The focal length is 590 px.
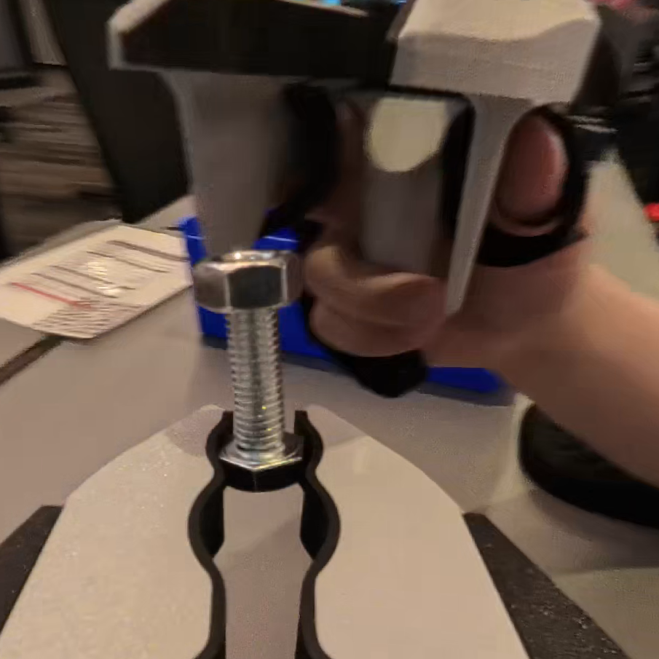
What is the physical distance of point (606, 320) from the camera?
0.278 m

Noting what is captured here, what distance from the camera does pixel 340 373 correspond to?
0.503 metres

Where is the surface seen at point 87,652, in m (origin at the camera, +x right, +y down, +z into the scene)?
(-0.029, 0.039, 0.062)

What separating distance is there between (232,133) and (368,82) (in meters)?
0.055

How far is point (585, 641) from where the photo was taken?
72 mm

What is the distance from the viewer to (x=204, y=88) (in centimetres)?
13.7

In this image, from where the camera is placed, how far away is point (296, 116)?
0.170 meters

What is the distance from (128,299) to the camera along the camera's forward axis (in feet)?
1.960

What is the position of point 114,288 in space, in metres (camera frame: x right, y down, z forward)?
(-0.230, -0.039, 0.623)

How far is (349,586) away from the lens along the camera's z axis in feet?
0.251

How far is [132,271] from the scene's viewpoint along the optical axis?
0.670m

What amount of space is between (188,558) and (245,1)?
104mm

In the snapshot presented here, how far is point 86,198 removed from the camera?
11.434 ft

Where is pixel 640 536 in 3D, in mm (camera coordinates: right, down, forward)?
(186, 127, 356)
